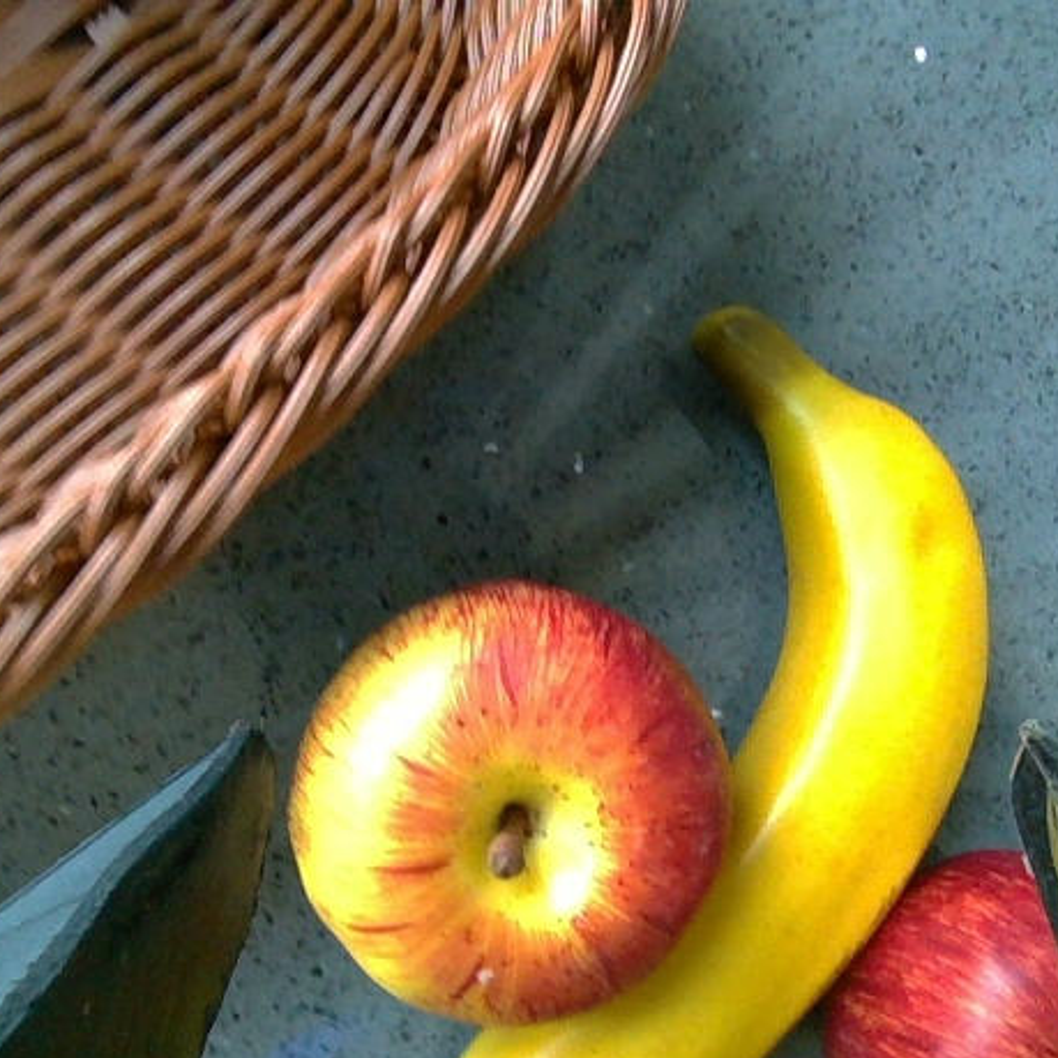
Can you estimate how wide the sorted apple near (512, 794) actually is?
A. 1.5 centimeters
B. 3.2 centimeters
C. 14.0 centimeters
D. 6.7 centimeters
D

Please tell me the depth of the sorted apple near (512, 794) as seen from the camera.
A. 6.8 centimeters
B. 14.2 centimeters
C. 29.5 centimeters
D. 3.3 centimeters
B

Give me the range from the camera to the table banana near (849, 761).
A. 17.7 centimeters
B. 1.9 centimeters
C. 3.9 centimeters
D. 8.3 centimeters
A

